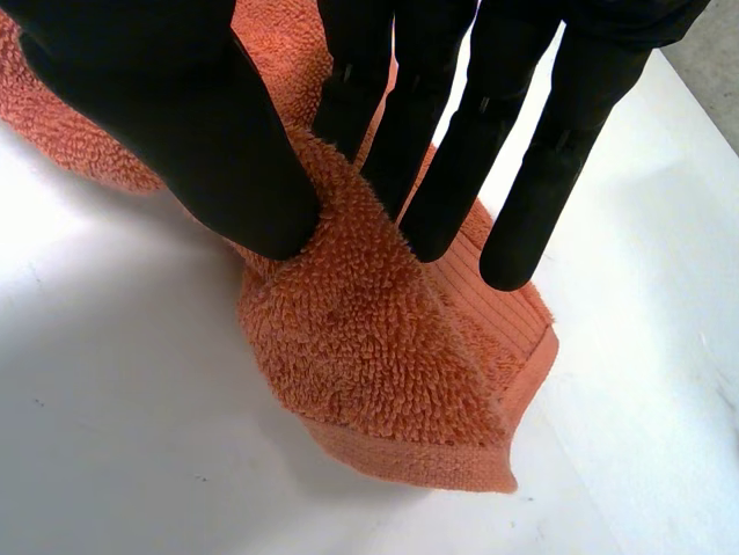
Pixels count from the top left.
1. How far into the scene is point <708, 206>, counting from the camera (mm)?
Approximately 413 millimeters
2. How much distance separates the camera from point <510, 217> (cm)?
Approximately 13.3 centimeters
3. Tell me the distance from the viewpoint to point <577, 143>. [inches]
Approximately 4.9 inches
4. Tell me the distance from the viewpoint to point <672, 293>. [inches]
Approximately 12.2 inches
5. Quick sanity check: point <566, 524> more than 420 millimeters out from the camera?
No
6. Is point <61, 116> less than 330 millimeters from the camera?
Yes
